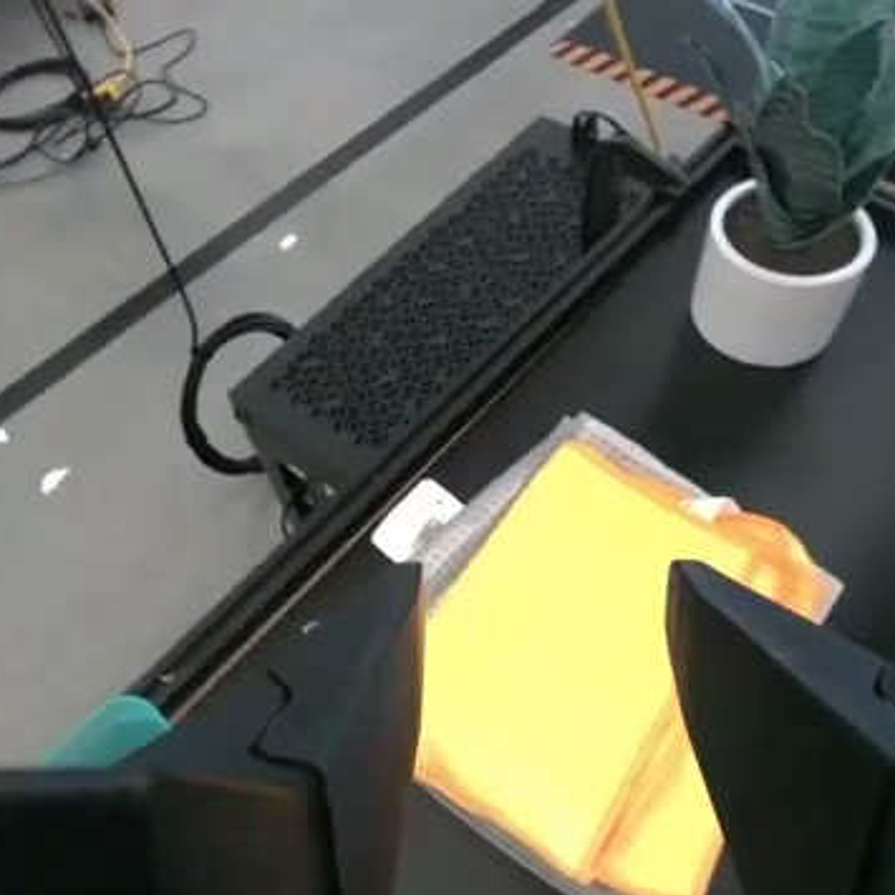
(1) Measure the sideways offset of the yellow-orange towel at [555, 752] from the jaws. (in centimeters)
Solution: Lining my fingers up with the yellow-orange towel at [555, 752] takes a sideways move of 2.5 centimeters right.
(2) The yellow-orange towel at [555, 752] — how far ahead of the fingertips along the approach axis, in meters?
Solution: Ignoring sideways offset, the yellow-orange towel at [555, 752] is ahead of the fingertips along the approach axis by 0.202 meters.
